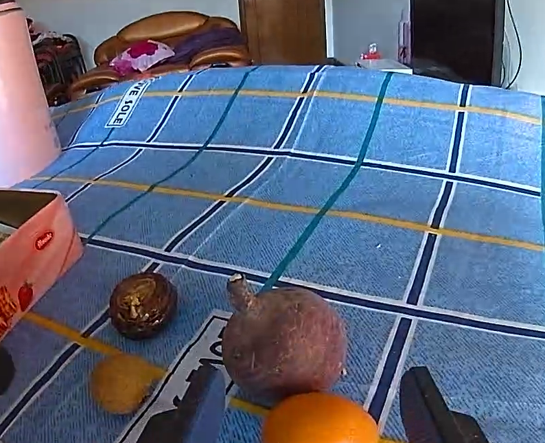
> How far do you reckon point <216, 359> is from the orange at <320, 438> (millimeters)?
79 mm.
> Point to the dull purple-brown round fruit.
<285, 341>
